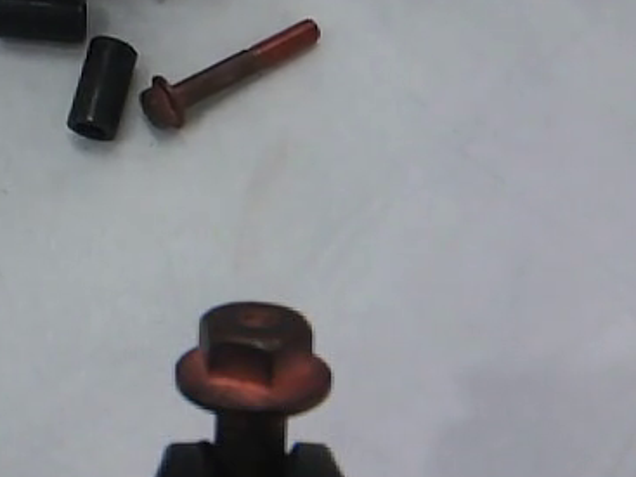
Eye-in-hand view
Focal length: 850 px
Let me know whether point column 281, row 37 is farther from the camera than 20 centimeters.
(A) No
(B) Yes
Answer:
B
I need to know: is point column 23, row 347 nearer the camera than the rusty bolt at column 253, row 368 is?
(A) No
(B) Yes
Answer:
A
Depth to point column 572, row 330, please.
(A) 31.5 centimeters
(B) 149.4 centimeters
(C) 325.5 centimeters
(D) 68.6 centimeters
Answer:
A
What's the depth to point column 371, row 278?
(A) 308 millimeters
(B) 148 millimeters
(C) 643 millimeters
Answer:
A
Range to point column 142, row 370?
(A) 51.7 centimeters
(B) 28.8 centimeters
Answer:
B
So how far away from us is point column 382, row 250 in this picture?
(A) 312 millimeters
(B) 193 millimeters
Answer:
A
